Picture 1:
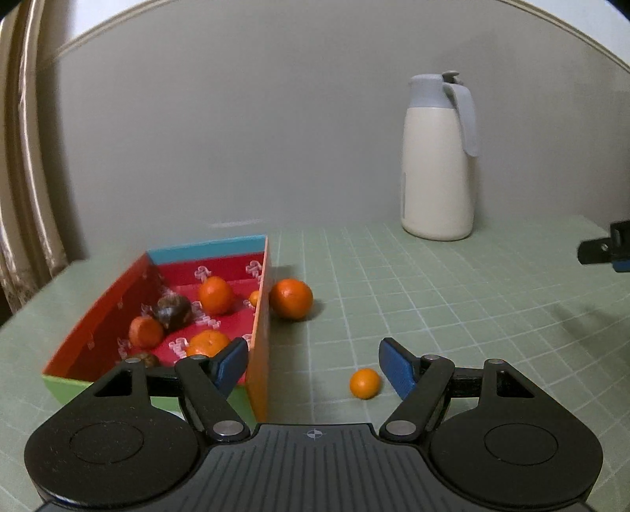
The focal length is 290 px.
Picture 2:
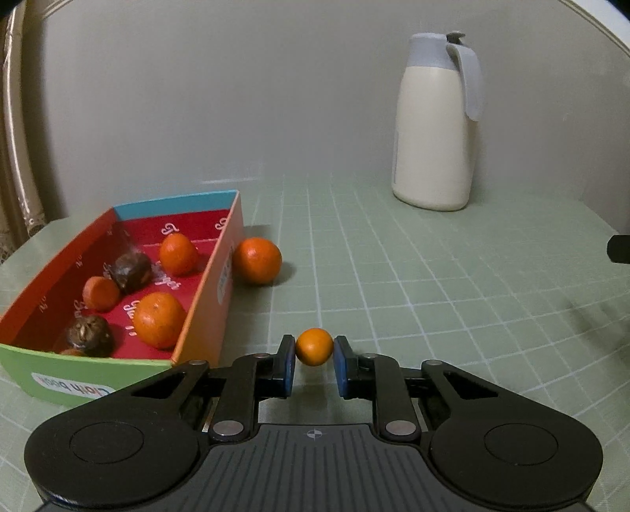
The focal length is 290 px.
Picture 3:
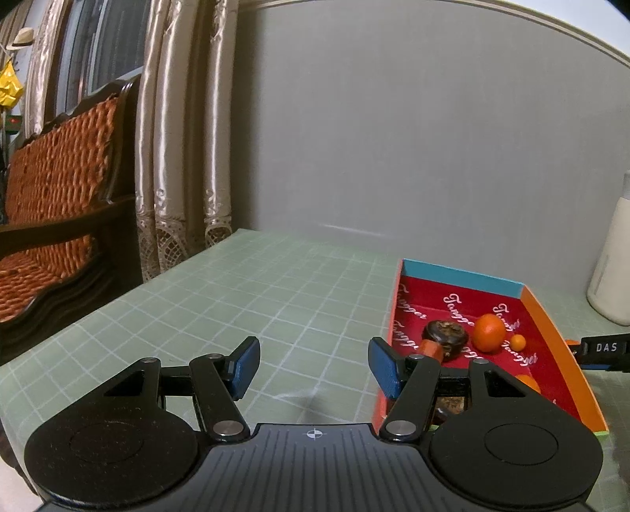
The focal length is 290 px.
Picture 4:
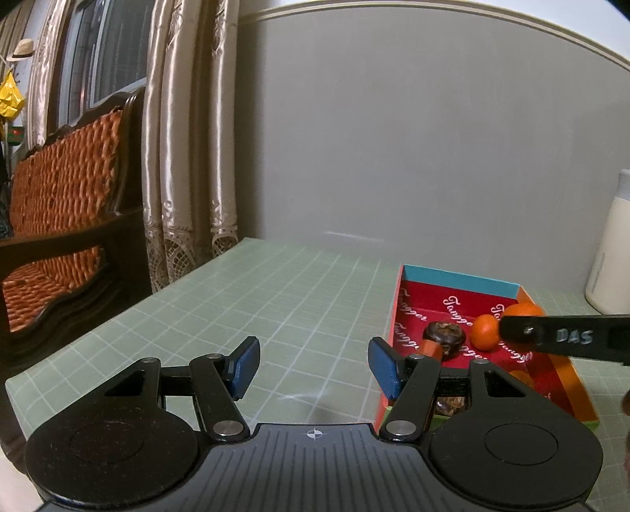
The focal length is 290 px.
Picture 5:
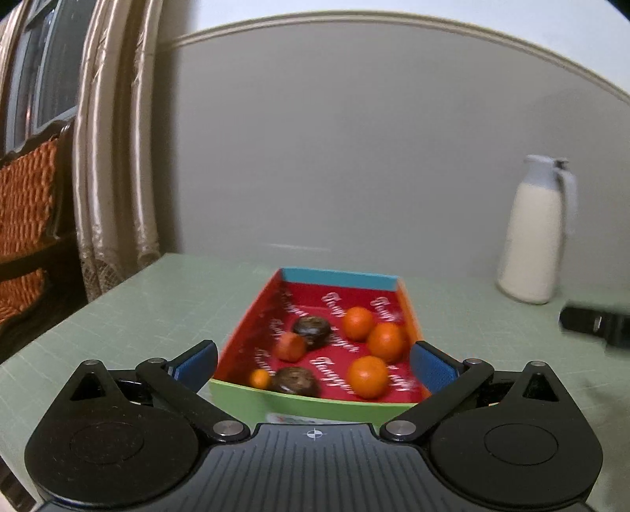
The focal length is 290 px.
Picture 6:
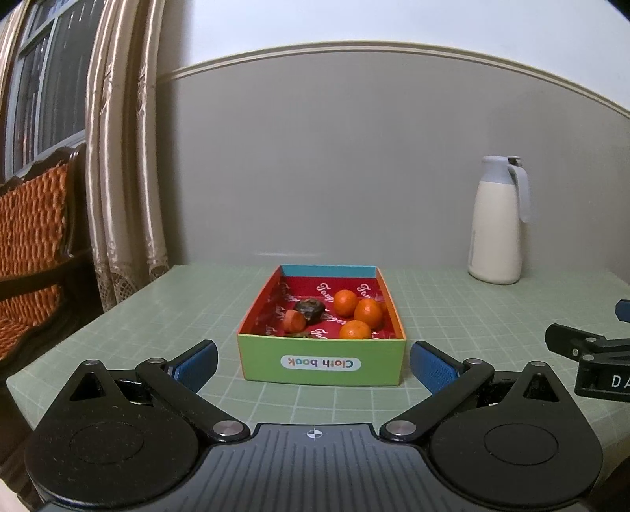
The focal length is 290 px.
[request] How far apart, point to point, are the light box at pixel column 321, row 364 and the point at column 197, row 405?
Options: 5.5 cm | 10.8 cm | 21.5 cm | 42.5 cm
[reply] 21.5 cm
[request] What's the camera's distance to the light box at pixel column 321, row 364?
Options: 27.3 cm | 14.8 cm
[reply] 27.3 cm
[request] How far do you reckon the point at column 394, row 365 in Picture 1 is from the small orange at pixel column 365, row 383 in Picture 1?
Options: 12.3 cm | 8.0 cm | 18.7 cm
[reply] 8.0 cm
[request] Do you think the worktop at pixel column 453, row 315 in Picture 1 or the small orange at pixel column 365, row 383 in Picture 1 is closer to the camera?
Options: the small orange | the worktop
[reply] the small orange
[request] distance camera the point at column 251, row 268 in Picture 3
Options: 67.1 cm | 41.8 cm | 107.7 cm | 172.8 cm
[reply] 41.8 cm
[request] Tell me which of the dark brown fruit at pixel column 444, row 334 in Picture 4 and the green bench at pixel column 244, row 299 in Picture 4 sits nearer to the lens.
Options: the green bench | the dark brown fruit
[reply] the dark brown fruit
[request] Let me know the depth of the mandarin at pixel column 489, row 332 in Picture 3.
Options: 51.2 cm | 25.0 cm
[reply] 25.0 cm
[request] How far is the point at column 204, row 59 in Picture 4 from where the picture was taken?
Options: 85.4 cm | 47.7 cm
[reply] 47.7 cm
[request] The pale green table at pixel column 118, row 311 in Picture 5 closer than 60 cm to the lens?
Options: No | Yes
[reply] Yes
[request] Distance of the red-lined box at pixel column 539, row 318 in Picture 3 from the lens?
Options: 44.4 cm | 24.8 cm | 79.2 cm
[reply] 24.8 cm
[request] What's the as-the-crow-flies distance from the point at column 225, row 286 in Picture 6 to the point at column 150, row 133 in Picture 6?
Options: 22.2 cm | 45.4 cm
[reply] 45.4 cm
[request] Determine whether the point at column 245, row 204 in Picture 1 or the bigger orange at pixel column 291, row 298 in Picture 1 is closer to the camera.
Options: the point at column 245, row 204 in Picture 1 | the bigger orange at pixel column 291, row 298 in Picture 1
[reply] the bigger orange at pixel column 291, row 298 in Picture 1
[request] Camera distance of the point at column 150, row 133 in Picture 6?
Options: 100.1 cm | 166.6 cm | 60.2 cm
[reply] 60.2 cm
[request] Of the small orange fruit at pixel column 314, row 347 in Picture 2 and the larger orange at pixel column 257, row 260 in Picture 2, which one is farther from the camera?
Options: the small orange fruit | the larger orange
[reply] the larger orange
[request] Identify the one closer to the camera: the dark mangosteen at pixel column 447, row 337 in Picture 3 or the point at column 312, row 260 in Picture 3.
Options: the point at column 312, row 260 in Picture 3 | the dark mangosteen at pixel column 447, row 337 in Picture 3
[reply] the dark mangosteen at pixel column 447, row 337 in Picture 3
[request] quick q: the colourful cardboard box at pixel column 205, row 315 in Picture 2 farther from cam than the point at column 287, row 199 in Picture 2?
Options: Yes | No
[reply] No
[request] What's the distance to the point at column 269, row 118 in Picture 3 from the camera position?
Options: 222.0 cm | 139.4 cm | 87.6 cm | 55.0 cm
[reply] 55.0 cm
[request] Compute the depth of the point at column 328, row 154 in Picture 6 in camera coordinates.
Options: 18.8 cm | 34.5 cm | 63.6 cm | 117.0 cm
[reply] 63.6 cm
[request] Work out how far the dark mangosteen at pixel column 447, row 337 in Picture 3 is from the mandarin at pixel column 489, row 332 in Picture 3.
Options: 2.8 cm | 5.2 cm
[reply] 5.2 cm
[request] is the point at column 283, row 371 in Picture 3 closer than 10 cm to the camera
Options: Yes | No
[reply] No
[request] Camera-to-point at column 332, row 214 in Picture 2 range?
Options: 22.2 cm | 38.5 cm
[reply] 38.5 cm
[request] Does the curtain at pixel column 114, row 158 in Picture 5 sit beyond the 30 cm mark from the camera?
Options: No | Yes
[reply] Yes
